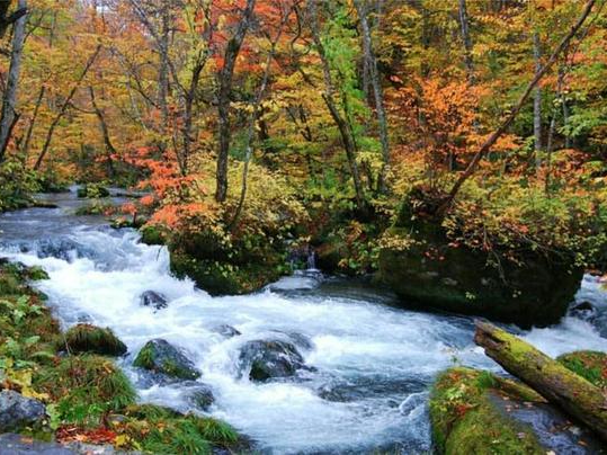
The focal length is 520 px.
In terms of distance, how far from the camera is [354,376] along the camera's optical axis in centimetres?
806

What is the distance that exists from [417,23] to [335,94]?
9.29 metres

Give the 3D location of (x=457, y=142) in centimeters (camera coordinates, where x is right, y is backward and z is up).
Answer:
(519, -1737, 286)

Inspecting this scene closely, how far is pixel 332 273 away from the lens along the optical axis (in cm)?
1426

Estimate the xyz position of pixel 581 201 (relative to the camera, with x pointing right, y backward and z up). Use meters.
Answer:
(5.96, -10.97, 0.57)

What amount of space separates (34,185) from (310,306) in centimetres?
1627

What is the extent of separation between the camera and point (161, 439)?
5554 mm

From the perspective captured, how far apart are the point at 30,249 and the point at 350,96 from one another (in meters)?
9.36

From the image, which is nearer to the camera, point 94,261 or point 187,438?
point 187,438

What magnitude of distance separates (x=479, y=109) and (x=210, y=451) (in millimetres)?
14970

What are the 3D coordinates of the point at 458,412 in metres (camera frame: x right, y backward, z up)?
(1.78, -5.92, -2.12)

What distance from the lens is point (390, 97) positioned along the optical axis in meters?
21.3

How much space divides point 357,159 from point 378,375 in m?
7.10

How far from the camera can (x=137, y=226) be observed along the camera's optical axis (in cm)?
1653

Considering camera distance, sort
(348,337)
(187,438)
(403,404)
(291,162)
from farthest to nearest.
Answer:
(291,162) > (348,337) > (403,404) > (187,438)

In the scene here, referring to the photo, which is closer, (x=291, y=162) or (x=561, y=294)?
(x=561, y=294)

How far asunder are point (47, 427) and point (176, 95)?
635 inches

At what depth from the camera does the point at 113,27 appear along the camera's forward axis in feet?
73.8

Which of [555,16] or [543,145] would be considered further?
[543,145]

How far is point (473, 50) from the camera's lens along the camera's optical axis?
13.9 m

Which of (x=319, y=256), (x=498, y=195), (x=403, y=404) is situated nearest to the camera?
(x=403, y=404)

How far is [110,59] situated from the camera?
960 inches

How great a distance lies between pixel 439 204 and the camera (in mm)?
11452
